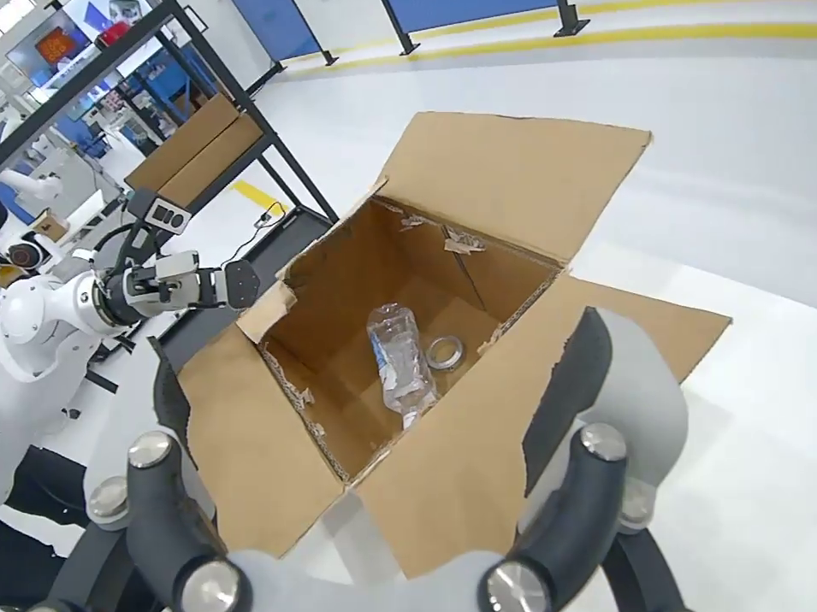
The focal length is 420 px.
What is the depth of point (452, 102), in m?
2.371
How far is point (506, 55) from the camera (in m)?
2.424
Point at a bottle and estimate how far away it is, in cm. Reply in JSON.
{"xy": [399, 358], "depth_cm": 48.3}
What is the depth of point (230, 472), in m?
0.353
